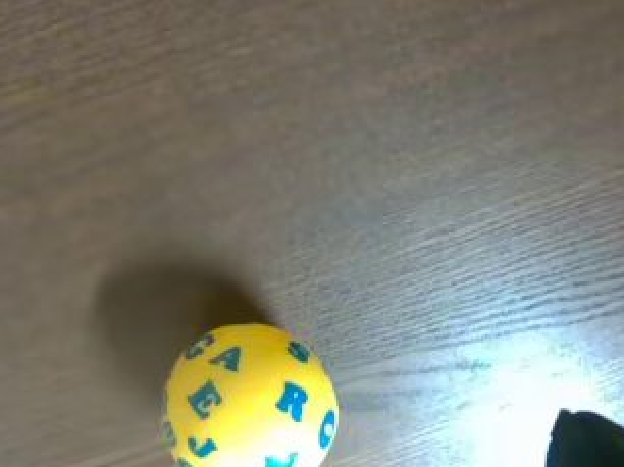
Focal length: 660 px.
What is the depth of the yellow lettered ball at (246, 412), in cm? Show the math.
Real size ≈ 6.3 cm
Edges: (164, 412), (337, 412)
Size in the image = 337 - 164 = 173 px
Distance = focal length * real size / size in the image = 660 * 6.3 / 173 = 24.0 cm
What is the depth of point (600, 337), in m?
0.303
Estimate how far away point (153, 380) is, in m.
0.285
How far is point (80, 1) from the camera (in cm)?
25.8
